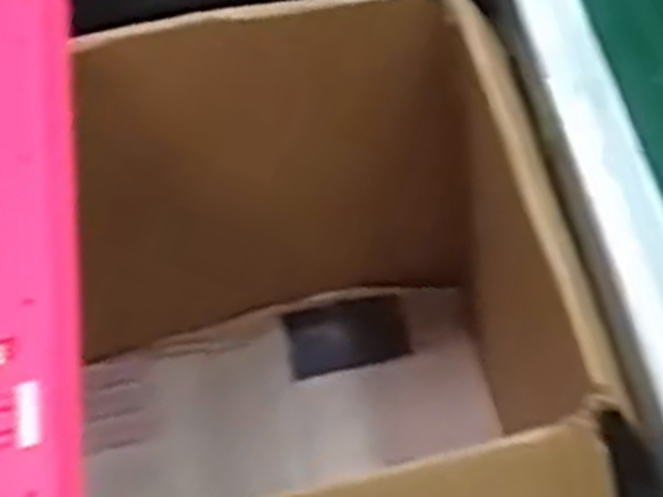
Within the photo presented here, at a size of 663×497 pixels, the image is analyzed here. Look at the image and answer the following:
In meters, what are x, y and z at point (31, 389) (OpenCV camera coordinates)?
(-0.139, 0.064, 0.525)

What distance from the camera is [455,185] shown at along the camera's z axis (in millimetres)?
922

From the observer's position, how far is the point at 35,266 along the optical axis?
57.6 centimetres

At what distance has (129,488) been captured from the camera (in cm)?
96.9

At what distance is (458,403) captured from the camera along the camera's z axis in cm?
98.6

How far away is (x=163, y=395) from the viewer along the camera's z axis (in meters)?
1.074

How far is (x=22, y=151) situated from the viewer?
626 mm

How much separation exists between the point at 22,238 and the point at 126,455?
452 millimetres

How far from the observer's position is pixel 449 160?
0.914m

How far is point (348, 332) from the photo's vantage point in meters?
1.050

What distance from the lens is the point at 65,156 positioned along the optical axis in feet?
2.131

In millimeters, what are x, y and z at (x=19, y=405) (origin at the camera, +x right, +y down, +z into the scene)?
(-142, 71, 519)

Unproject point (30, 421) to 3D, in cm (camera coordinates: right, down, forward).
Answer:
(-13.7, 7.8, 51.5)
